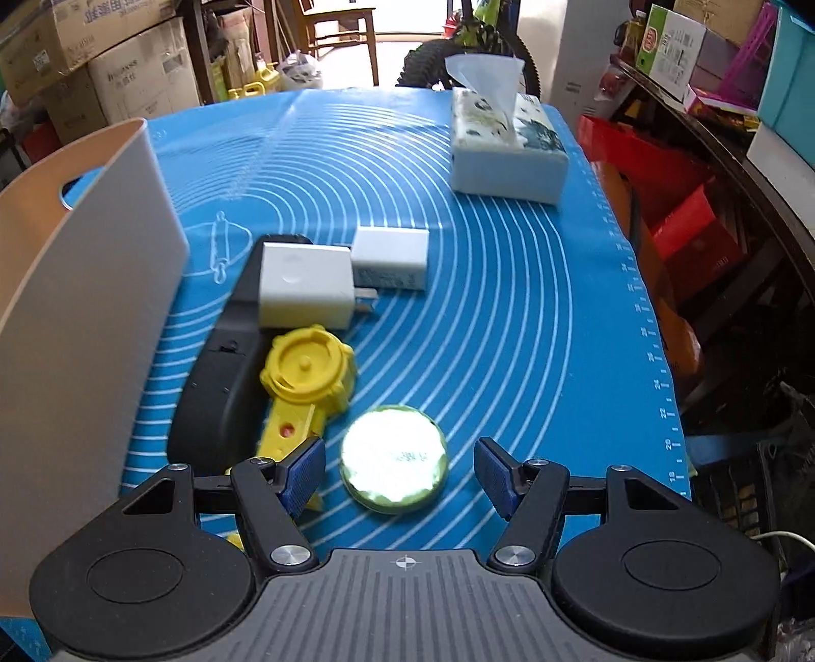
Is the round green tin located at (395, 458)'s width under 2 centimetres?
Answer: no
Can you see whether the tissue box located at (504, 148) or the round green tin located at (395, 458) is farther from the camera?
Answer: The more distant is the tissue box.
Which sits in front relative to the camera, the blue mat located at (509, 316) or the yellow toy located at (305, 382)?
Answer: The yellow toy, by the look of it.
